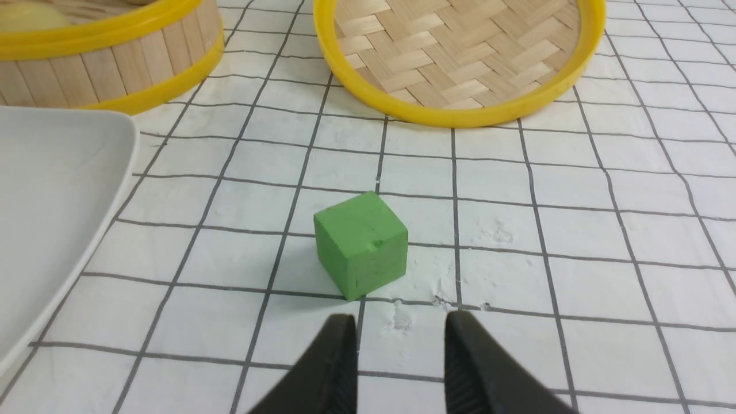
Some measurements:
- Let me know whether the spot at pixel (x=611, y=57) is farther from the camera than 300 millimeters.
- yep
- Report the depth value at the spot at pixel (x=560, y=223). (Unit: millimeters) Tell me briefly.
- Relative to the camera, the spot at pixel (x=560, y=223) sits at a depth of 304 millimeters.
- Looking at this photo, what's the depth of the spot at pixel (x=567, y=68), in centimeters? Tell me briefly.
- In camera coordinates, the spot at pixel (x=567, y=68) has a depth of 38.8 centimeters.
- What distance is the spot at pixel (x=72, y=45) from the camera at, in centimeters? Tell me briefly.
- In this image, the depth of the spot at pixel (x=72, y=45) is roughly 32.4 centimeters.
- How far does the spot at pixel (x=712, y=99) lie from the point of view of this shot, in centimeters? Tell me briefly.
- The distance between the lens and the spot at pixel (x=712, y=99) is 40.6 centimeters.
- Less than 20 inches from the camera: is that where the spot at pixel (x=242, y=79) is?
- yep
